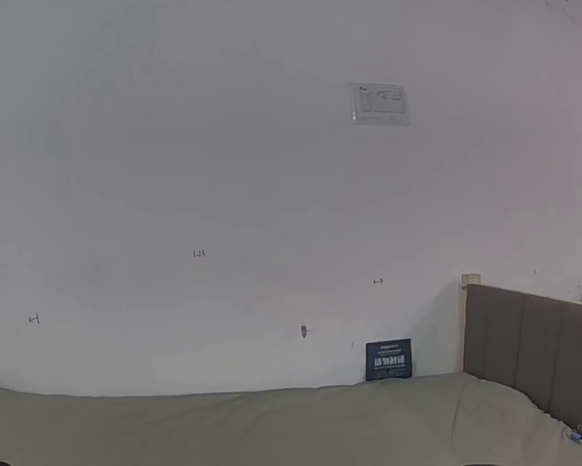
How much more remote from the camera is point (x=435, y=203) than the bed seen at (x=223, y=462)? Tell me briefly.
By about 64 centimetres.
What's the range from the camera to point (x=425, y=150)? Answer in a sentence.
It's 134 centimetres away.
Point (x=414, y=275) — depth? Answer in a sentence.
It's 130 centimetres away.
How far is point (x=193, y=434) from me, looking through this camera? Answer in a sentence.
It's about 82 centimetres away.
Estimate the distance from the camera to point (x=398, y=56). Tell me briefly.
Close to 135 centimetres.
So how far is point (x=12, y=300) from point (x=193, y=434)? Tell me briefly.
approx 88 centimetres
